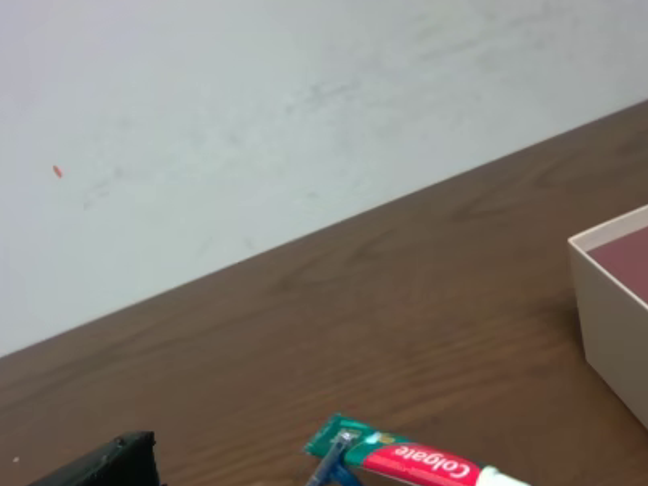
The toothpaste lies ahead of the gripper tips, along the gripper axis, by 15 centimetres.
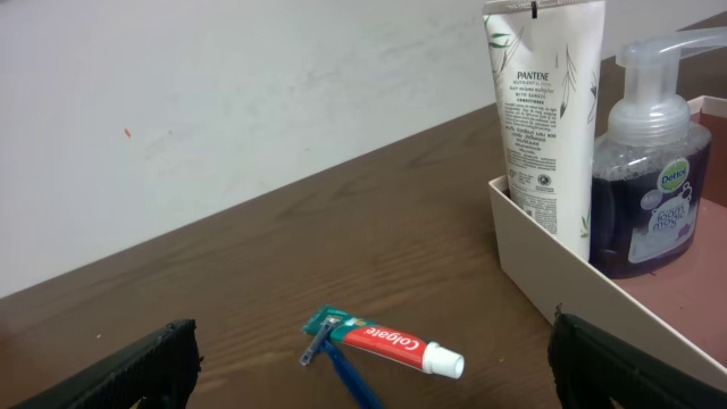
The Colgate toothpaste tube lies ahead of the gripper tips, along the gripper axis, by 15 centimetres.
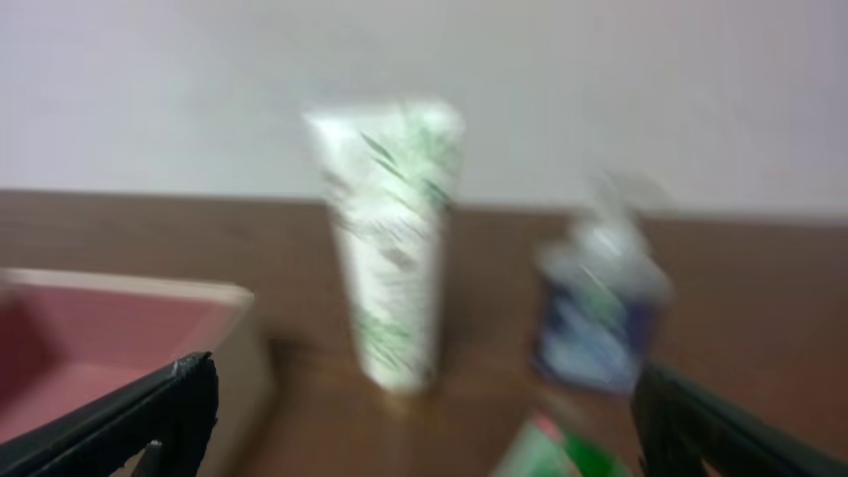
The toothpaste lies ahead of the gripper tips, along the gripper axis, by 16 centimetres.
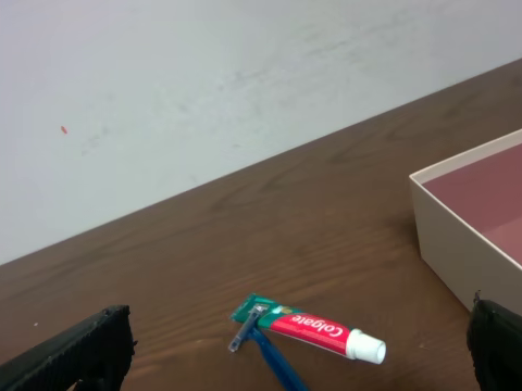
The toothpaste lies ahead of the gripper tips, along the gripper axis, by 15 centimetres.
